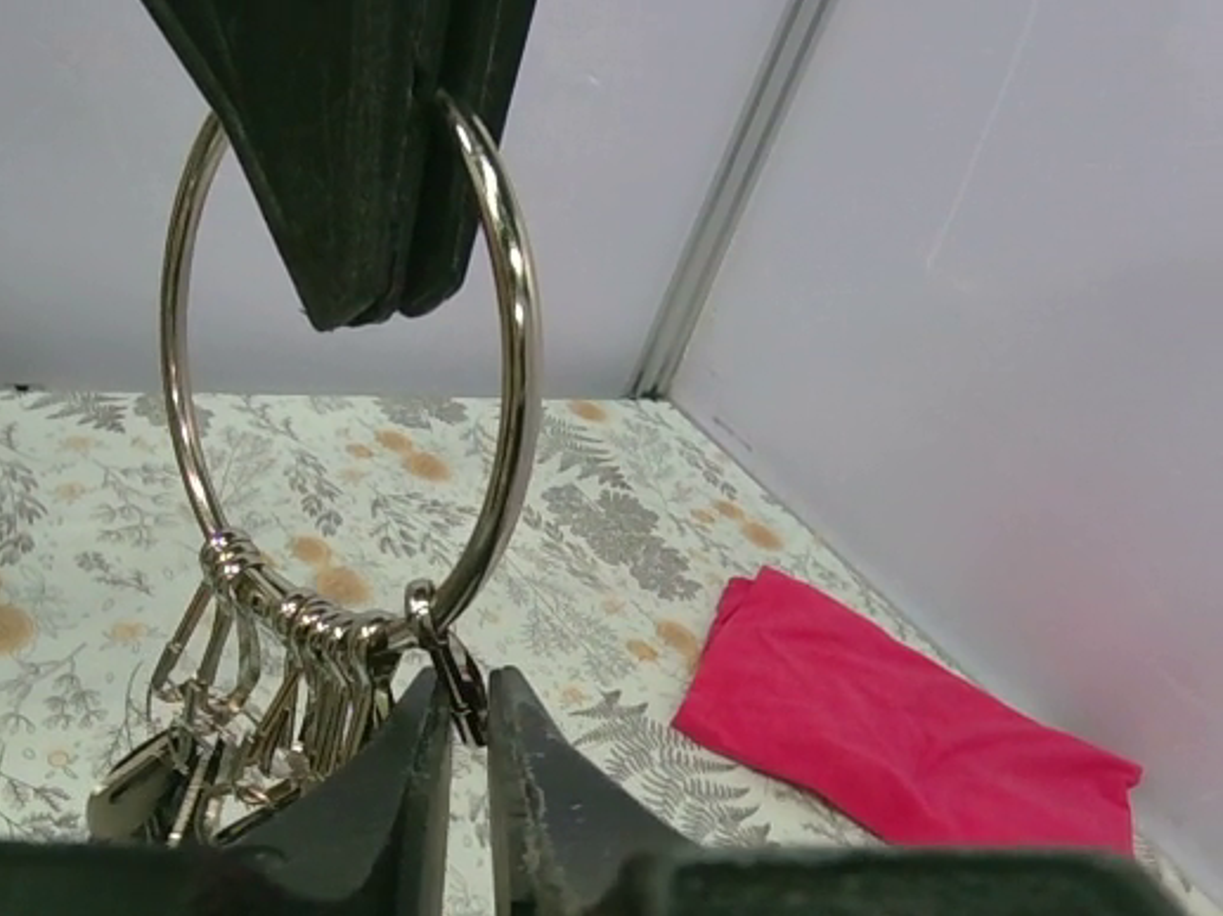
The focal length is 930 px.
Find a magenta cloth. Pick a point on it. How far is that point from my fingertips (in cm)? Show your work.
Where the fingertips would meet: pixel (472, 687), depth ~ 14.9 cm
Magenta cloth: pixel (904, 734), depth ~ 61.2 cm
Ahead = object depth - fingertip depth = 61.2 - 14.9 = 46.3 cm
Right of the fingertips ~ 28.5 cm
Down from the fingertips ~ 9.0 cm
Distance = sqrt(ahead**2 + right**2 + down**2) = sqrt(46.3**2 + 28.5**2 + 9.0**2) = 55.1 cm
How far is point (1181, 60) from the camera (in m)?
0.60
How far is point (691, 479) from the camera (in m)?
0.87
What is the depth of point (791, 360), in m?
0.89
